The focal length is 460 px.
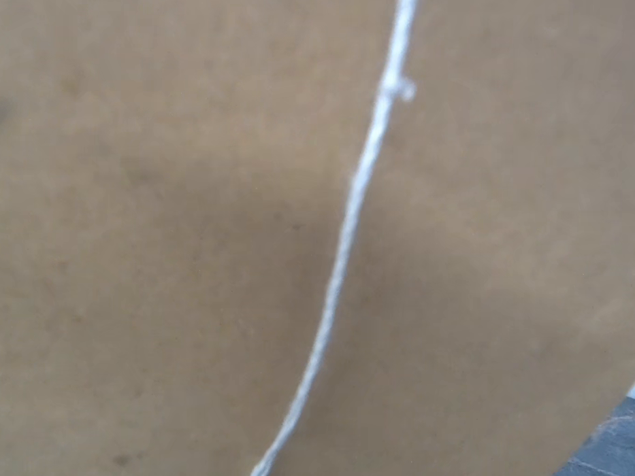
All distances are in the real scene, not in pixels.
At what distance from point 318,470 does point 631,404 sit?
438 mm

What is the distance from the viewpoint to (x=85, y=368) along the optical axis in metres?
0.063

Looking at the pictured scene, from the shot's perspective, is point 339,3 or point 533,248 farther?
point 533,248

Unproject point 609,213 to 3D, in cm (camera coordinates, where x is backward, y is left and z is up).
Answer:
(-7.4, -4.1, 0.3)

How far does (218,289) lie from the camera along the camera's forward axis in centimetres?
6.3

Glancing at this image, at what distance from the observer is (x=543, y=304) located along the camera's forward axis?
0.260 feet

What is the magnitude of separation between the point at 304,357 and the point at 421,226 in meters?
0.026

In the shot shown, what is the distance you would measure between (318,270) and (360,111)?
0.069 ft

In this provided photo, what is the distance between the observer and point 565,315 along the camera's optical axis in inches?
3.22

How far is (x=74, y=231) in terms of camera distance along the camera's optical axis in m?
0.053

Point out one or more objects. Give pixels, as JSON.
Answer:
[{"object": "white string", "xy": [354, 202]}]

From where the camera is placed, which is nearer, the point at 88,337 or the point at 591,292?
the point at 88,337

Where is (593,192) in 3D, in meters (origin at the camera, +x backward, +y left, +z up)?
(-0.072, -0.037, 0.005)

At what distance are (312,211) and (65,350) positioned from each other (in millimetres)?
40

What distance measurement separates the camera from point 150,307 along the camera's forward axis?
0.061 meters

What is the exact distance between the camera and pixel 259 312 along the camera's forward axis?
0.219 feet

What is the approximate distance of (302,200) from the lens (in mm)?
61

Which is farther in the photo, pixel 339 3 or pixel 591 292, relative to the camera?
pixel 591 292
